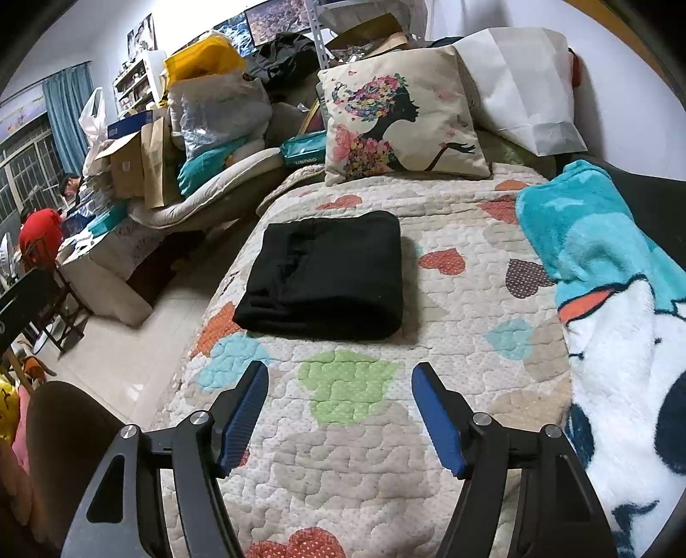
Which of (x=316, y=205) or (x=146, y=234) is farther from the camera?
(x=146, y=234)

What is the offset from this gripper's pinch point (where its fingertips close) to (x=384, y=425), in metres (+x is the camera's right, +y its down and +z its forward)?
(0.037, 0.072, 0.071)

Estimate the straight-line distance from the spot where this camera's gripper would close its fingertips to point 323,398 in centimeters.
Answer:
11.9

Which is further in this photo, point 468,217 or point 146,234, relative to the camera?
point 146,234

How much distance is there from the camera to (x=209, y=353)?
303mm

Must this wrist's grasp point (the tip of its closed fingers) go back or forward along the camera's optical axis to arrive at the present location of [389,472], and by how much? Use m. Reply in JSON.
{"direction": "forward", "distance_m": 0.038}

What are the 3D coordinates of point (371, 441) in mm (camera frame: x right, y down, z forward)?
(26, 119, 191)

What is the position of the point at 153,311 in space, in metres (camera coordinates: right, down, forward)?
(-0.892, 0.077, 1.036)

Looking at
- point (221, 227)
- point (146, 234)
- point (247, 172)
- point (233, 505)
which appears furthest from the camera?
point (221, 227)

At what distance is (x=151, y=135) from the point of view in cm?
63.0

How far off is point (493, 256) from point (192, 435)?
1.227 feet

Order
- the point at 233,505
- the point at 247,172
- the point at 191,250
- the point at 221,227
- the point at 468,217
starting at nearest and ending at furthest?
the point at 233,505 < the point at 468,217 < the point at 247,172 < the point at 191,250 < the point at 221,227

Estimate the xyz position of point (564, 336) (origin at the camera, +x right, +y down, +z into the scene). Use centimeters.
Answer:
(23.9, 4.3, 20.2)

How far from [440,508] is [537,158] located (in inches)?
27.49

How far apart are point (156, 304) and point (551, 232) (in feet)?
4.73

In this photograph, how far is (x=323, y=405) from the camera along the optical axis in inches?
8.87

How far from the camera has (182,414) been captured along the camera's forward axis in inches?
9.52

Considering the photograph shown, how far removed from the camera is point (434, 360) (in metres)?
0.24

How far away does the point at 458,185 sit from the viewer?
1.513 feet

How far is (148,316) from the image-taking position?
1013mm

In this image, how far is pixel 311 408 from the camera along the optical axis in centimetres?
22.5

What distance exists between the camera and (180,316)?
3.147 ft

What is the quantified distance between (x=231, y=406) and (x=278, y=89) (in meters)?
1.25

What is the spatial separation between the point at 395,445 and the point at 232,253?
1237mm

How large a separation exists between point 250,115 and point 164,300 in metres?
0.92

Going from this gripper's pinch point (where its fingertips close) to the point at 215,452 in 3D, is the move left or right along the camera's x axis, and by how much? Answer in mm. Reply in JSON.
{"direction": "left", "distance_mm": 38}
